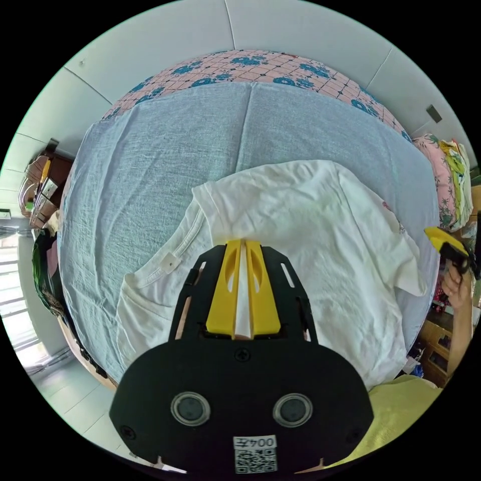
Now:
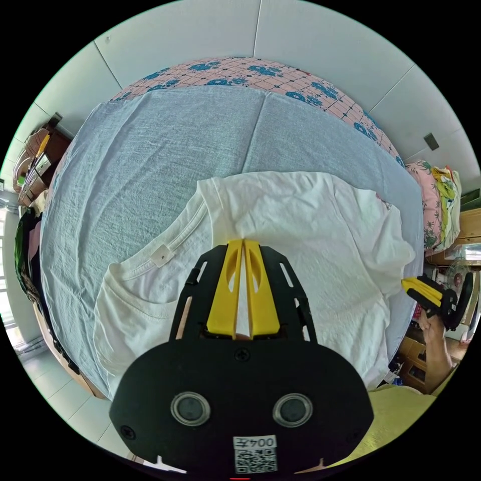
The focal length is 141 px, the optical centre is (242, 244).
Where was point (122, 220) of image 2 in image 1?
[131, 233]
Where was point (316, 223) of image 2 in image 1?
[317, 216]
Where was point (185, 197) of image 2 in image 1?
[183, 205]
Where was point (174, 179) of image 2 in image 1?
[171, 188]
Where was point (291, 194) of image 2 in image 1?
[289, 186]
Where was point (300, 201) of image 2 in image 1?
[298, 193]
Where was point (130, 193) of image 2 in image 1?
[134, 207]
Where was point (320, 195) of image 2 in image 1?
[320, 184]
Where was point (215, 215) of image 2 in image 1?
[212, 219]
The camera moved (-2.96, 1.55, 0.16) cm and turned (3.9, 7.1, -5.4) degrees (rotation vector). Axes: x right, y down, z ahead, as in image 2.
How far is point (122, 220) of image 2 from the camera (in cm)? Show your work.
Match in image 1: (131, 233)
Lens distortion: too large to triangulate
Estimated depth ~ 22.1 cm
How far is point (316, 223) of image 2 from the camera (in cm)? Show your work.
Match in image 1: (317, 216)
Lens distortion: too large to triangulate
Estimated depth ~ 23.3 cm
